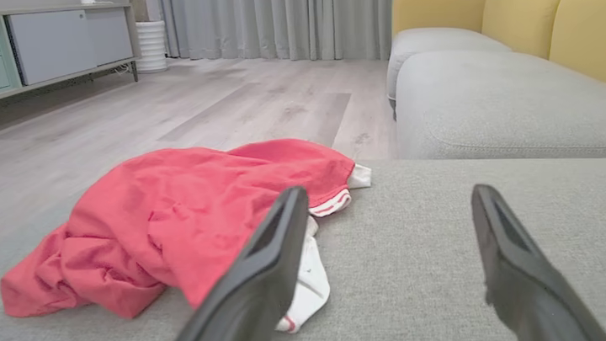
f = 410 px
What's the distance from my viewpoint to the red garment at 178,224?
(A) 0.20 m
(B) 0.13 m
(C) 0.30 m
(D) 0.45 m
(C)
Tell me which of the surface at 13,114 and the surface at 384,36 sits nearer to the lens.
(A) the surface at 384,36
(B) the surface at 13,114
(B)
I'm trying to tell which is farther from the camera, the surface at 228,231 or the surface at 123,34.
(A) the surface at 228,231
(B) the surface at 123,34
(B)
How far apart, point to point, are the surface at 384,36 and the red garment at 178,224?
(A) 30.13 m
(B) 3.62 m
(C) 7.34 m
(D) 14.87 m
(B)
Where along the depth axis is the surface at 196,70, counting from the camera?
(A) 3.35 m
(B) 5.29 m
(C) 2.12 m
(A)
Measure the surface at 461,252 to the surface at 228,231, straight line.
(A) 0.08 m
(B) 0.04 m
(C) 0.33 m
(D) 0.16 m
(D)
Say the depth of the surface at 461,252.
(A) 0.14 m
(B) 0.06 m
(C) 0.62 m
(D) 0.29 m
(D)
